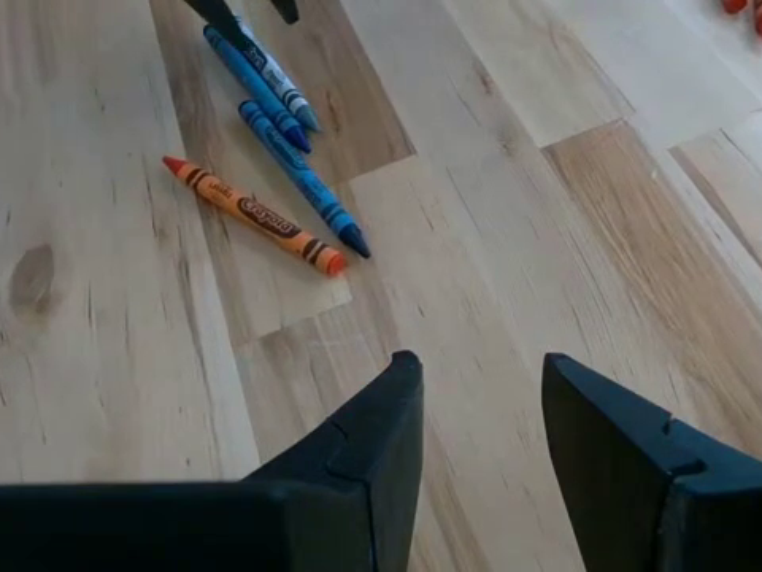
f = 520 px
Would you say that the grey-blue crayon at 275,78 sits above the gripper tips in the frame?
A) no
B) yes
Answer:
B) yes
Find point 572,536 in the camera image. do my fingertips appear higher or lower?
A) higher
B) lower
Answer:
A) higher
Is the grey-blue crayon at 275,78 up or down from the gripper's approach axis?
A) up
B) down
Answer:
A) up
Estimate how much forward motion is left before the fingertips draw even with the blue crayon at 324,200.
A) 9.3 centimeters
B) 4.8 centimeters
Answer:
A) 9.3 centimeters
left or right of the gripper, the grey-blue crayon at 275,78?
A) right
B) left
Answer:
B) left
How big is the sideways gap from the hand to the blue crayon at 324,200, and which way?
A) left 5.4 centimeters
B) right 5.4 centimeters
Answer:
A) left 5.4 centimeters
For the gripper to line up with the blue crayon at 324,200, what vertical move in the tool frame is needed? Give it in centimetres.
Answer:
Up 1.8 centimeters
